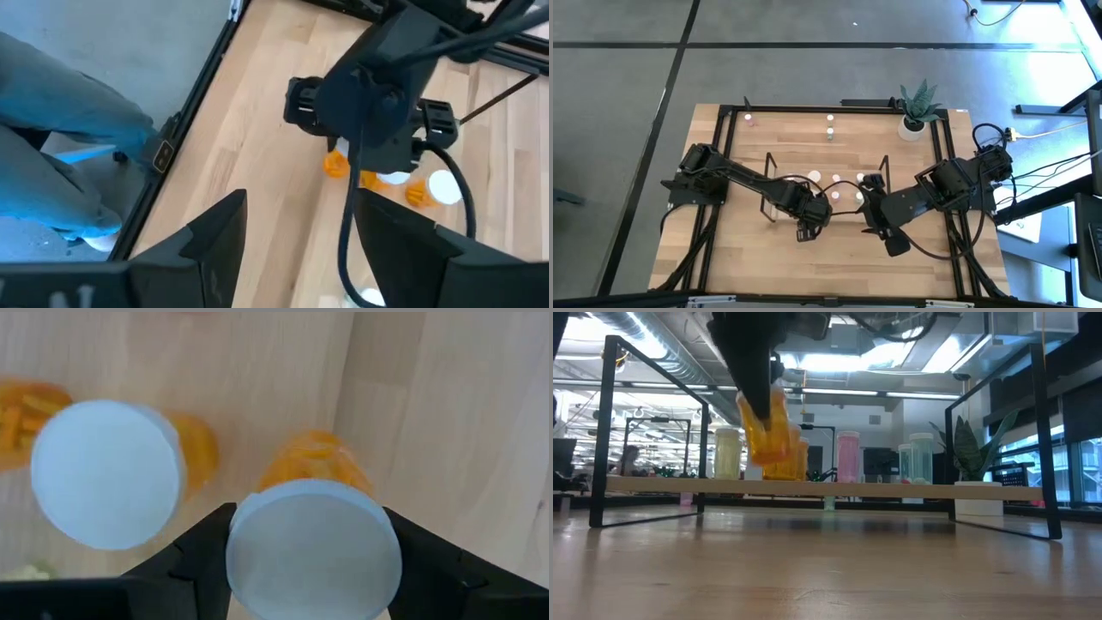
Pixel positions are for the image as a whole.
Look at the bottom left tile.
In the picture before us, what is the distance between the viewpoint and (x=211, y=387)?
0.522 ft

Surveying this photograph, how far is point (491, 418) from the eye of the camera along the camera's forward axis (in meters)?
0.197

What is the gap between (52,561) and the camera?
0.578ft

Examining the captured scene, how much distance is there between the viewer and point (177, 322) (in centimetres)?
15.5

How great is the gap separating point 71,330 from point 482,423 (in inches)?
9.07

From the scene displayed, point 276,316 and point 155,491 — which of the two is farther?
point 276,316

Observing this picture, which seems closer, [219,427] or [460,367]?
[219,427]

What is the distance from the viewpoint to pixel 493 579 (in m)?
0.060

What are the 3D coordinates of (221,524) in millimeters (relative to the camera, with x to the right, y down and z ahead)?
(-14, 15, 87)

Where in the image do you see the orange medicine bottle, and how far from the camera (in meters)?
(313, 542), 0.079 meters

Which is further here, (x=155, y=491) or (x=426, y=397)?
(x=426, y=397)

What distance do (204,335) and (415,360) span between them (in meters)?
0.123

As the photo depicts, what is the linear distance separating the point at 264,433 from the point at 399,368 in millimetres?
96

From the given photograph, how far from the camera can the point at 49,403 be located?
0.152m

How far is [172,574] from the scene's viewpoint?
63 mm

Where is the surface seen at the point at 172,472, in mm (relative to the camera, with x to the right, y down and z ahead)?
(-30, 2, 97)

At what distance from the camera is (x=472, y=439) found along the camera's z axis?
199mm

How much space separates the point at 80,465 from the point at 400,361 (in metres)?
0.175
